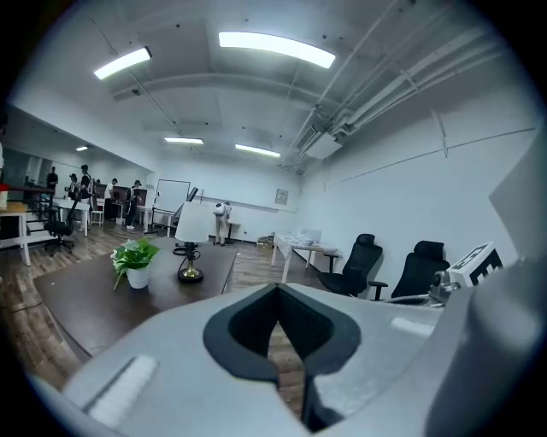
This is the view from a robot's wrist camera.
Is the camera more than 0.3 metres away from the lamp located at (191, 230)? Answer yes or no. yes
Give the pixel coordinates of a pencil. not visible
